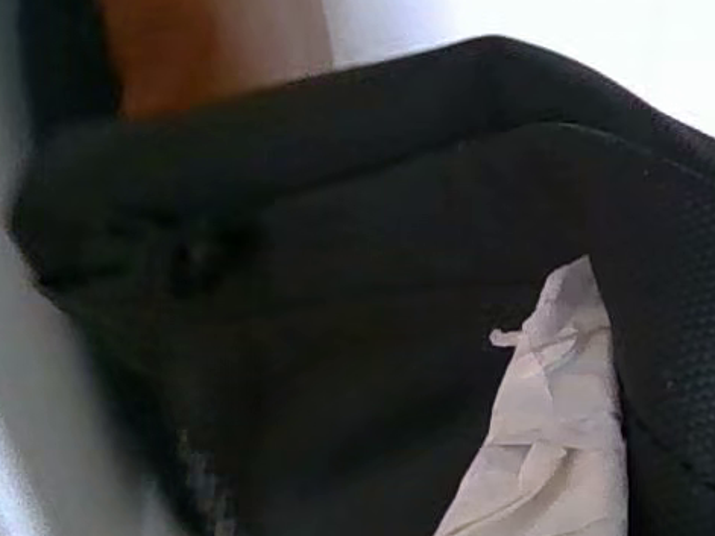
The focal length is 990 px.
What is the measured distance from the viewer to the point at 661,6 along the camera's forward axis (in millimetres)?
872

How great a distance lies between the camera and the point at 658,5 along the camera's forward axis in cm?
87.3

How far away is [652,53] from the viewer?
2.904 feet

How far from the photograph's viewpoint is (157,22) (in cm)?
42.8
